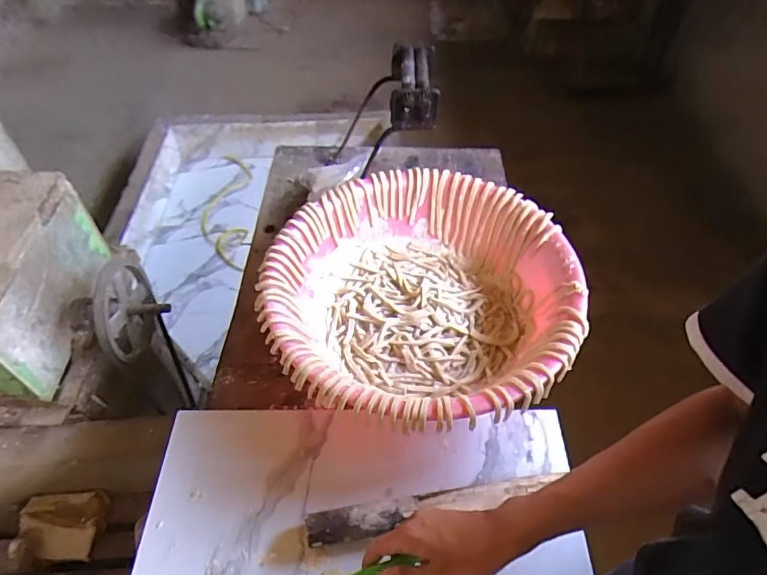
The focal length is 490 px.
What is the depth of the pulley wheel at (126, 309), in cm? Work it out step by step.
Edge pixels: (98, 272), (149, 343)
Physical span: about 16.3 cm
Span in pixels = sqrt((149 - 98)^2 + (343 - 272)^2) = 87 px
Depth = focal length * physical span / span in pixels = 490 * 16.3 / 87 = 91.8 cm
